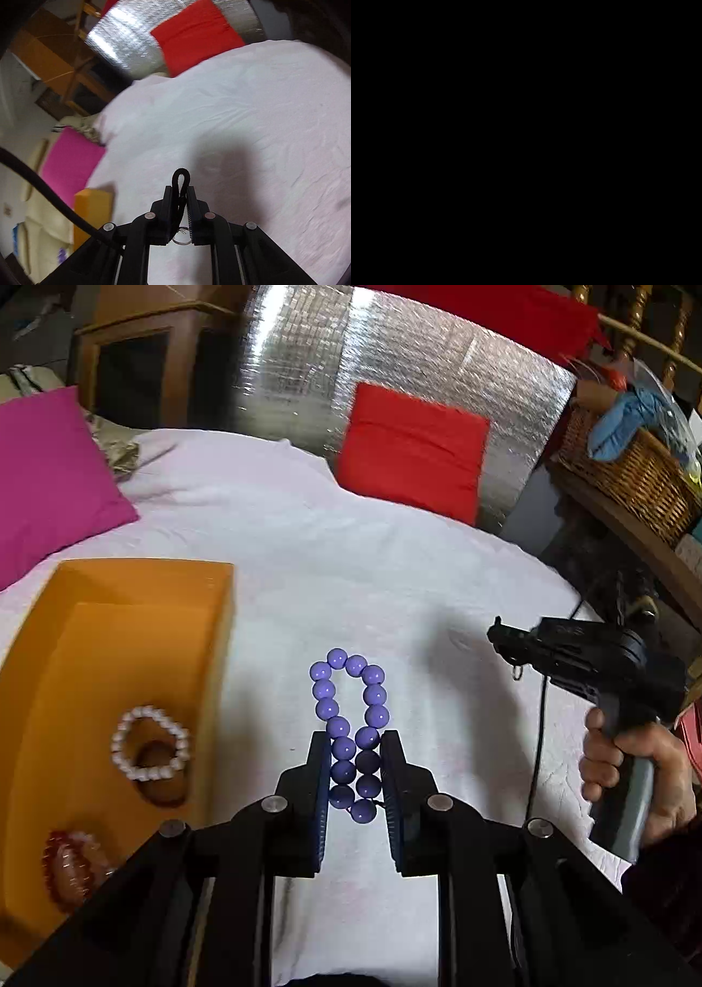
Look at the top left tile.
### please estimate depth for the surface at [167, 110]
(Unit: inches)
14.7 inches

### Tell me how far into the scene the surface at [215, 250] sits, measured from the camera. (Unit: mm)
52 millimeters

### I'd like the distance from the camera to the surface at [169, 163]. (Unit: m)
0.257 meters

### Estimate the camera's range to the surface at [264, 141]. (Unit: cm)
16.4 centimeters

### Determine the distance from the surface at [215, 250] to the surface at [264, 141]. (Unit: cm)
16.7 centimeters

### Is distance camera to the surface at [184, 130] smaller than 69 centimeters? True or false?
true

